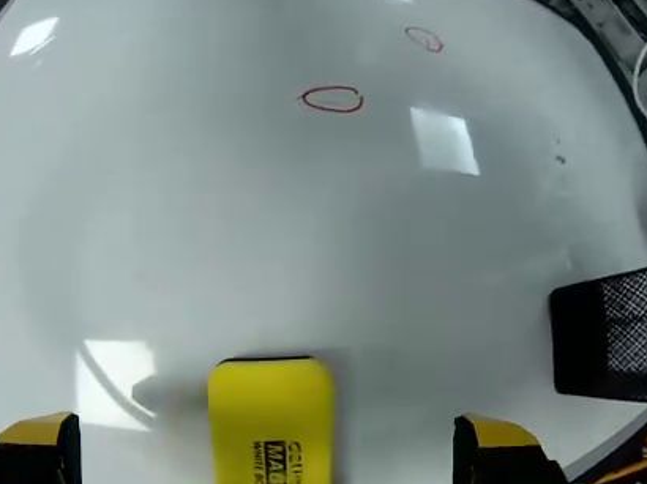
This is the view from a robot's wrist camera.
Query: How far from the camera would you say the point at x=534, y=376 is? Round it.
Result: The point at x=534, y=376 sits about 0.17 meters away.
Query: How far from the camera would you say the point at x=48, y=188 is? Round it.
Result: The point at x=48, y=188 sits about 0.14 meters away.
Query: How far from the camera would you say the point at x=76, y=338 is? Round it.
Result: The point at x=76, y=338 sits about 0.13 meters away.
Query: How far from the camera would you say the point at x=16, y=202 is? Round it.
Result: The point at x=16, y=202 sits about 0.14 meters away.
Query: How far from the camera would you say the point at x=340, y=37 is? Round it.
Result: The point at x=340, y=37 sits about 0.21 meters away.
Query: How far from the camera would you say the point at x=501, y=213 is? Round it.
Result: The point at x=501, y=213 sits about 0.19 meters away.
